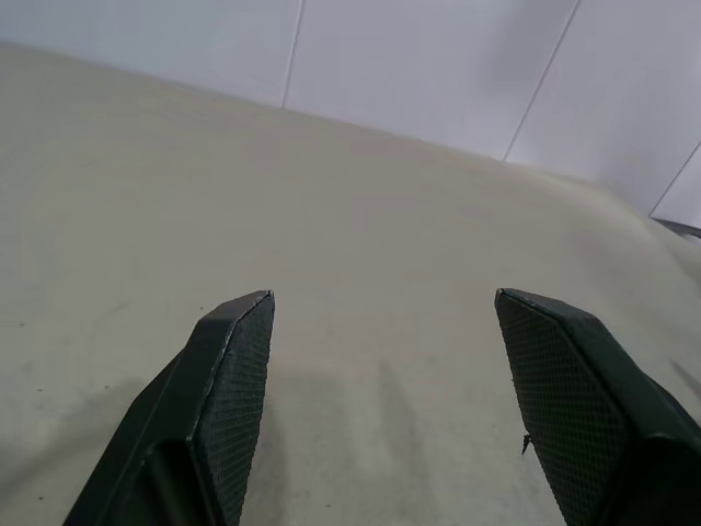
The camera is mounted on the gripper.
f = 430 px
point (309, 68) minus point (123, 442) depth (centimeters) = 52.7
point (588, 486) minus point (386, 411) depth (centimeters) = -13.9
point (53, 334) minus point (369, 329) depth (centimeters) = -6.0
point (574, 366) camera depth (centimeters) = 7.1
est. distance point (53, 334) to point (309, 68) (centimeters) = 50.7
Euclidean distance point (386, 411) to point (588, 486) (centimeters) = 14.4
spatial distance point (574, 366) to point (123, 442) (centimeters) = 7.1
